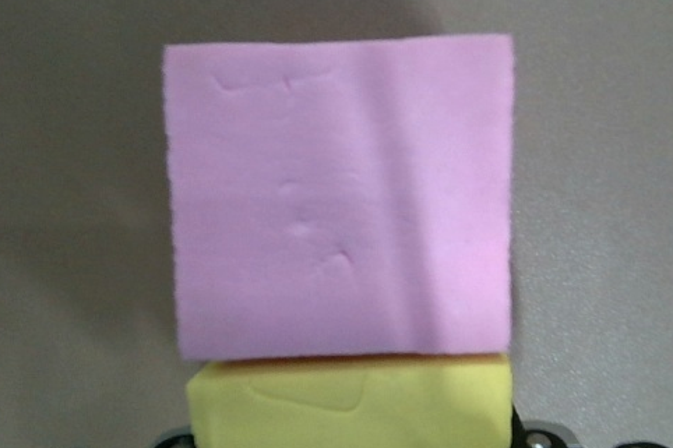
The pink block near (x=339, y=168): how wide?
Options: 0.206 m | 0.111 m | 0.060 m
0.060 m
